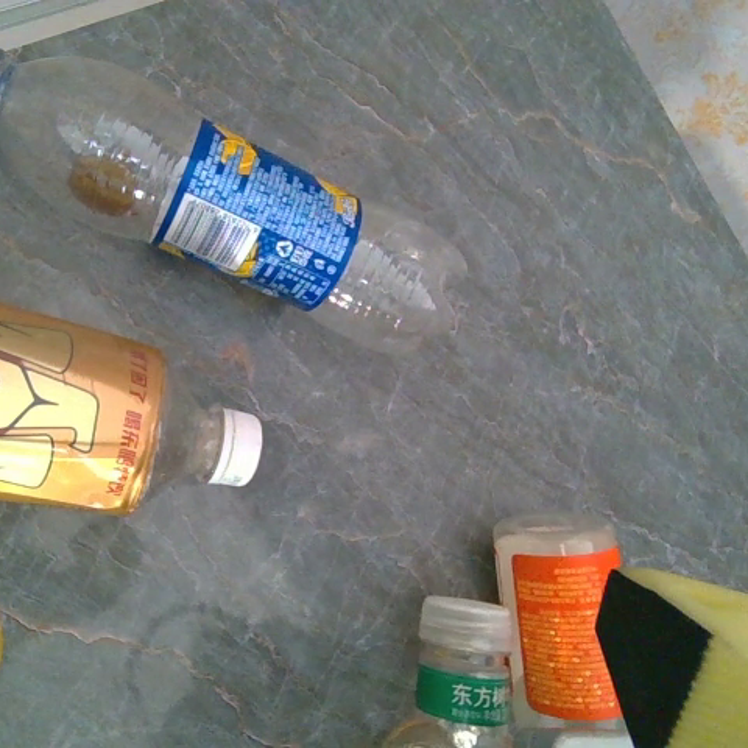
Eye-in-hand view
Prompt: As the camera sees it, on which side, left or right, is the white cap at (242, 429) free to be touched without a sideways swipe also catching the blue-labelled bottle at (117, 155)?
Response: right

Prompt: Measuring each object's horizontal distance from the right edge of the image, which is farther, the white cap at (242, 429) or the blue-labelled bottle at (117, 155)?
Response: the blue-labelled bottle

